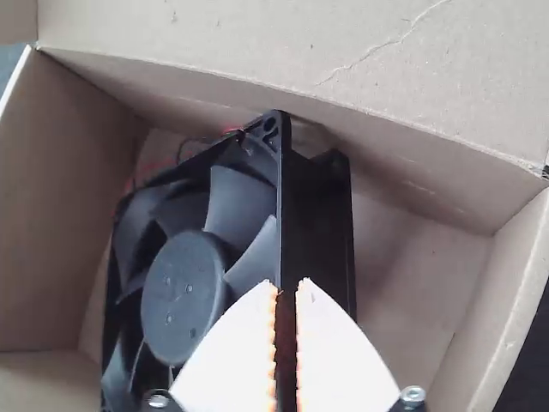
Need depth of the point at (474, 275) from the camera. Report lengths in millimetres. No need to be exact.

Roughly 176 mm

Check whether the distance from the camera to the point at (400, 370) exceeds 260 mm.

No

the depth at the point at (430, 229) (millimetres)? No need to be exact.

Roughly 186 mm

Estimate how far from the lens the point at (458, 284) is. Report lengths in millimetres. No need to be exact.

Roughly 178 mm

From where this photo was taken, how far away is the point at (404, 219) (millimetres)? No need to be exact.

Roughly 191 mm

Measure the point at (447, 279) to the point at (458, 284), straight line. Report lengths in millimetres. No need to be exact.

Roughly 5 mm

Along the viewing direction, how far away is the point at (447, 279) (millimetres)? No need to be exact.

Roughly 180 mm

